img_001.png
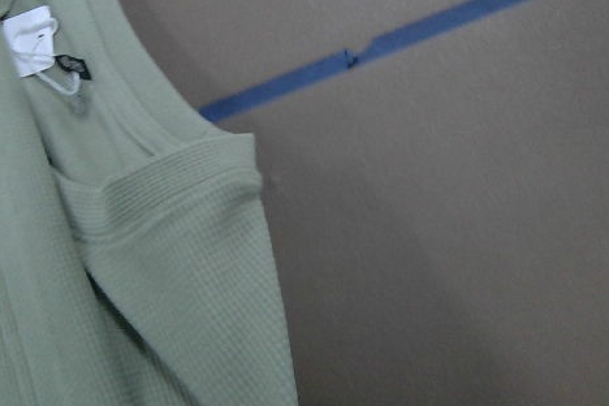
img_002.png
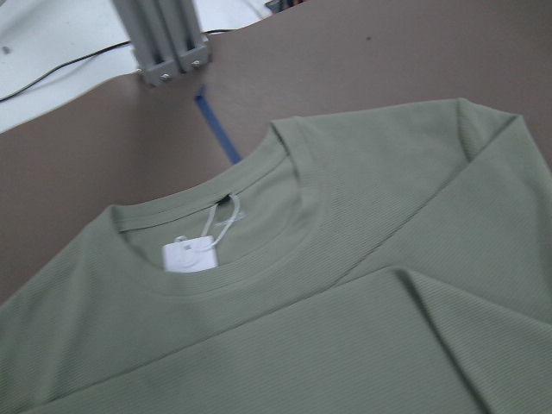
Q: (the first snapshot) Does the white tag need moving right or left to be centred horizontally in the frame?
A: right
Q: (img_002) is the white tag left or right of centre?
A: left
